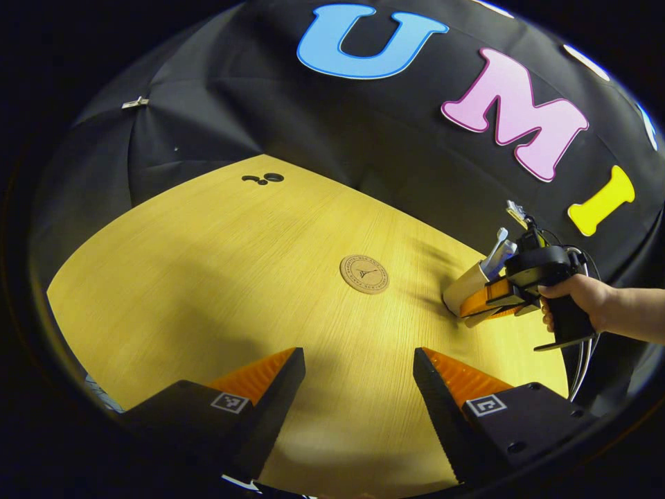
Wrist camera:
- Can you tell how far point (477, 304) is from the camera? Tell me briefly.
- The depth is 27.0 cm.
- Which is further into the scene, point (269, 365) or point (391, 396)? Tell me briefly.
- It's point (391, 396).
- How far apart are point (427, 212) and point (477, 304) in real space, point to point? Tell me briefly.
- 37.3 cm
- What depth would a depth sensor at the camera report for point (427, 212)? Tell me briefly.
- About 57.2 cm from the camera.
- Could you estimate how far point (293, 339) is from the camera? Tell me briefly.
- The camera is 23.5 cm from point (293, 339).
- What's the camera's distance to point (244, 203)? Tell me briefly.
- 40.5 cm, roughly.
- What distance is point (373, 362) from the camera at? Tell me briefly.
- It's 23.6 cm away.
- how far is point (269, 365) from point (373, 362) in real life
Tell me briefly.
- About 16.7 cm.
